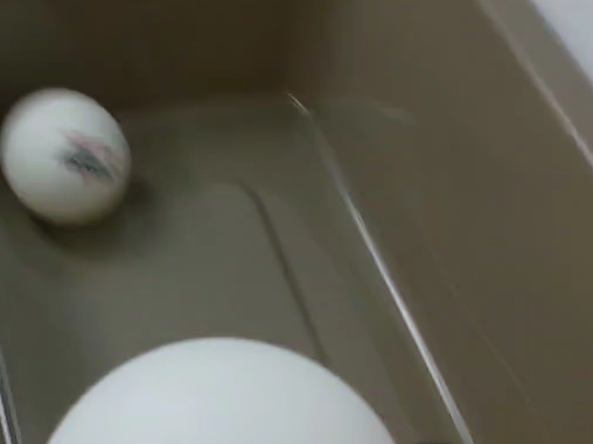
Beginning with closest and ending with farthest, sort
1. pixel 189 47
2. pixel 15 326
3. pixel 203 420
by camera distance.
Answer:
pixel 203 420
pixel 15 326
pixel 189 47

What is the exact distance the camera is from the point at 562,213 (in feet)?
0.91

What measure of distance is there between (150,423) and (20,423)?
215mm

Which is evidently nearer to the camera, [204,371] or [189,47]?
[204,371]

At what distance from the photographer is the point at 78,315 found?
12.87 inches

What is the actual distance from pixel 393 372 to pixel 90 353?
0.312 feet

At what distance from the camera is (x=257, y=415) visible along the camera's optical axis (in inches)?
3.92

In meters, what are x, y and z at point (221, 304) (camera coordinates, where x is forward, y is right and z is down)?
(0.339, -0.024, 0.027)

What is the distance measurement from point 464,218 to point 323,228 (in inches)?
2.63

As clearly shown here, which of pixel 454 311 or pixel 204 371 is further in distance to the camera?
pixel 454 311

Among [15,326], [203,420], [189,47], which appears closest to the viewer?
[203,420]

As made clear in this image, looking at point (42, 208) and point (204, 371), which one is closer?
point (204, 371)

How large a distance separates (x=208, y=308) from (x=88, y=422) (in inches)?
9.29

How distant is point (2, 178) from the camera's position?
352 mm

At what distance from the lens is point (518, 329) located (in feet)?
0.98

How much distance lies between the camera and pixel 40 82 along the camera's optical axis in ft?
1.11

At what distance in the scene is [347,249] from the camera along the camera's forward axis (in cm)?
36.3

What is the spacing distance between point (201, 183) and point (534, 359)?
13.2 cm

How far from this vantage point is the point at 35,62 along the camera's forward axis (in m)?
0.33

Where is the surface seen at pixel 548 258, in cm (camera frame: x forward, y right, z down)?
(28.5, 6.5, 1.0)

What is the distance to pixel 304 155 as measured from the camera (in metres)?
0.38

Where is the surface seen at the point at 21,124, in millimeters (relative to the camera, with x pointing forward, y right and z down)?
(313, -83, -30)
